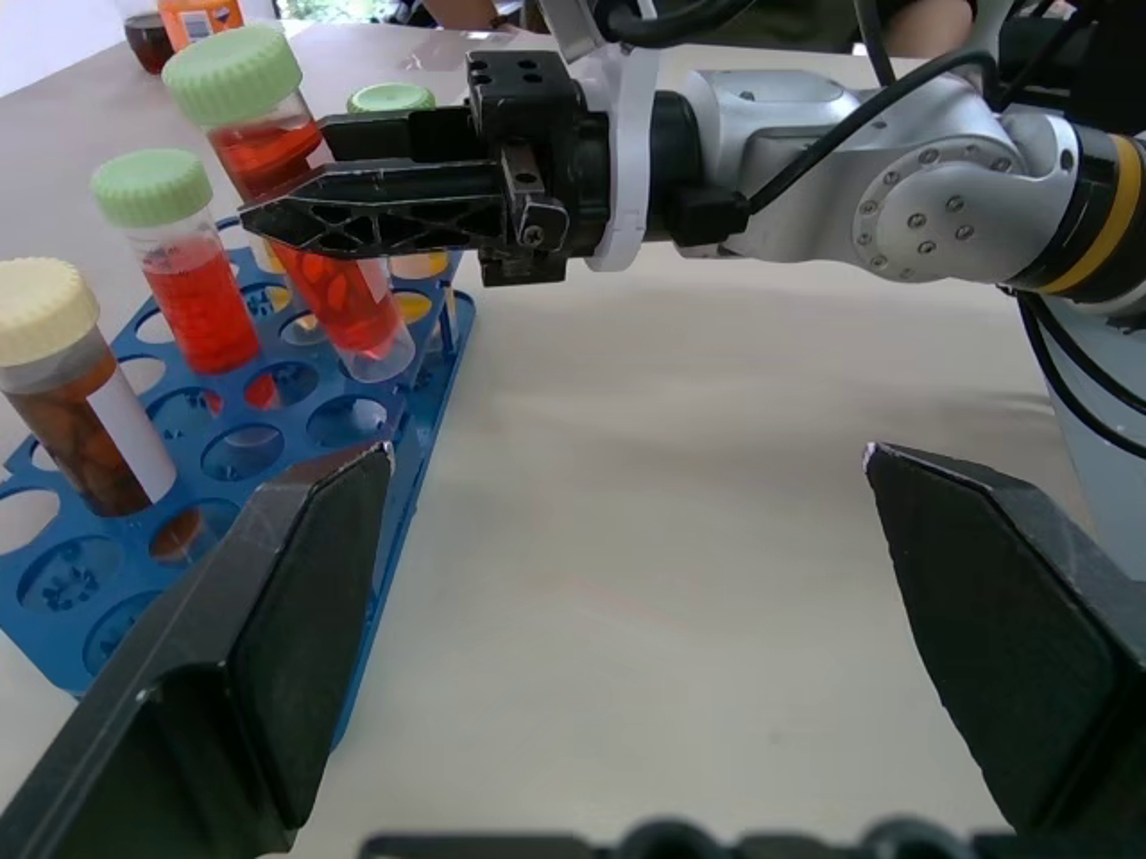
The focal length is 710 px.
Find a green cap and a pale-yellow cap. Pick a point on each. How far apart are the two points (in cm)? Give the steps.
Green cap: pixel (228, 79), depth ≈ 17.7 cm
Pale-yellow cap: pixel (49, 308), depth ≈ 18.0 cm
Gap across the image ≈ 7.5 cm
Depth gap = 18.0 − 17.7 = 0.3 cm
Total distance = √(gap across the image² + depth gap²) = √(7.5² + 0.3²) = 7.5 cm
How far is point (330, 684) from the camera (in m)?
0.078
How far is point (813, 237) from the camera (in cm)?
24.0
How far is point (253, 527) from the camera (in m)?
0.071
